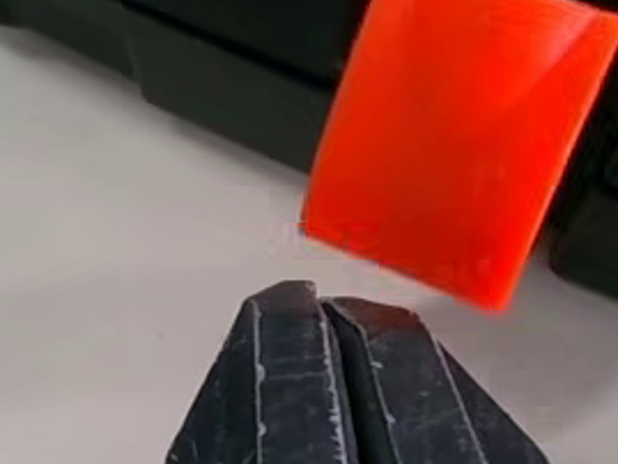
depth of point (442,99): 4.3 inches
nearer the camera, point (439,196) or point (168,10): Point (439,196)
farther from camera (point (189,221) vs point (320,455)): Point (189,221)
